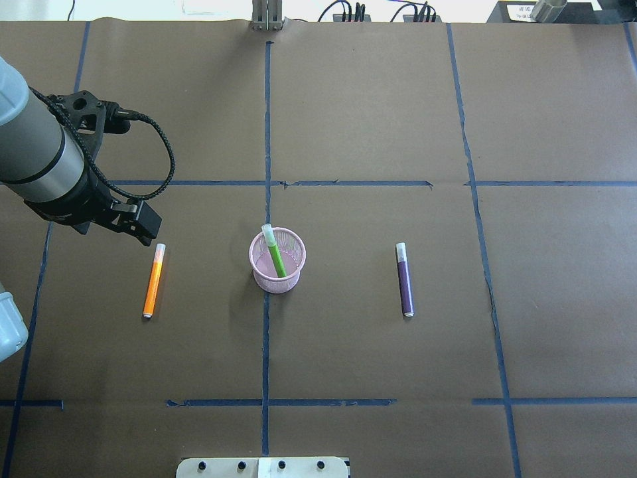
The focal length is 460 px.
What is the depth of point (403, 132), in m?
0.940
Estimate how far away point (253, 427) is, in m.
0.740
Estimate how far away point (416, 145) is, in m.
0.931
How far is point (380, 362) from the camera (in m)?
0.784
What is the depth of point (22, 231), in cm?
85.8
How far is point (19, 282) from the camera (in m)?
0.821
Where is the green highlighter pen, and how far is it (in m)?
(267, 231), 0.756 m
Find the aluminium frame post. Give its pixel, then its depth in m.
(267, 14), 0.992 m
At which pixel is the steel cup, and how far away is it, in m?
(545, 11), 1.075 m
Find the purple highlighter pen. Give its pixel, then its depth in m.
(405, 284), 0.817 m
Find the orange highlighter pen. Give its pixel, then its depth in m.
(159, 253), 0.841 m
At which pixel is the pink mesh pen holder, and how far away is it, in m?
(291, 259), 0.832 m
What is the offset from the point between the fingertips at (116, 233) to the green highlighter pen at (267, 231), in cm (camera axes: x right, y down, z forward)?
20.1, -0.5, 13.1
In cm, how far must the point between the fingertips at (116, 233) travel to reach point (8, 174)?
23.3
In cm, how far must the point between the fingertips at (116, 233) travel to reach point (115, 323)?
23.8
